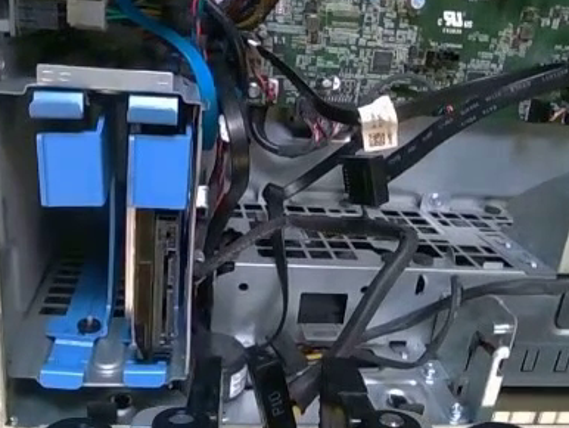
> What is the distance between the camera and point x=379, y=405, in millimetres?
260 millimetres
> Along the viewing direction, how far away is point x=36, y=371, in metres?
0.218 metres
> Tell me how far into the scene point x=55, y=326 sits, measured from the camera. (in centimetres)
24.4 centimetres
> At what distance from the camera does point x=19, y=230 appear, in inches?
9.0 inches
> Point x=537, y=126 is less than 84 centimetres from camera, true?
yes
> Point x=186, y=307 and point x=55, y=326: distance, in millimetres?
64 millimetres
